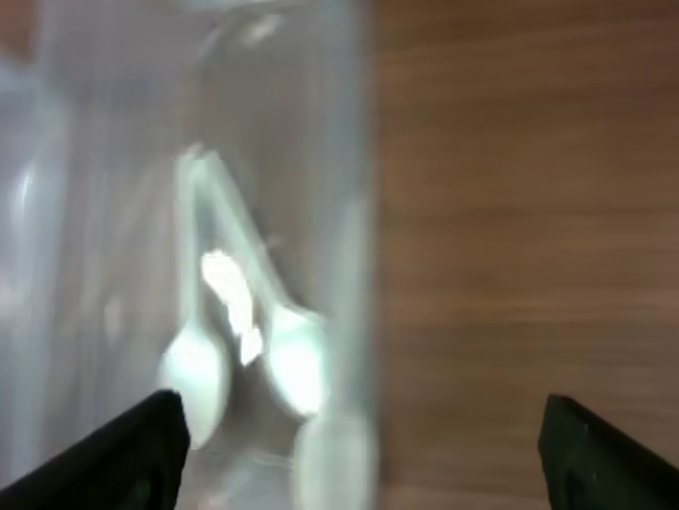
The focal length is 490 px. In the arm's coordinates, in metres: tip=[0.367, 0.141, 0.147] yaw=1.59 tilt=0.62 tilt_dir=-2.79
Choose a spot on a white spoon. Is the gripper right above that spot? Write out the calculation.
White spoon: at (193, 367)
Where the gripper would land: (434, 353)
Error right in the picture ≈ -0.133 m
Error up in the picture ≈ -0.011 m
Picture right, in the arm's axes = (cos(yaw), sin(yaw)) = (cos(1.59), sin(1.59)) = (-0.019, 1.000)
Picture up, in the arm's axes = (-sin(yaw), cos(yaw)) = (-1.000, -0.019)
Move = error right × picture right + error up × picture up = -0.133 × (-0.019, 1.000) + (-0.011) × (-1.000, -0.019) = (0.014, -0.133) m
New position = tip + move = (0.367, 0.141) + (0.014, -0.133) = (0.381, 0.008) m
Distance to move = √(0.014² + (-0.133)²) = 0.134 m
Lined up (within 0.02 m)? 0.134 ≥ 0.02, so no
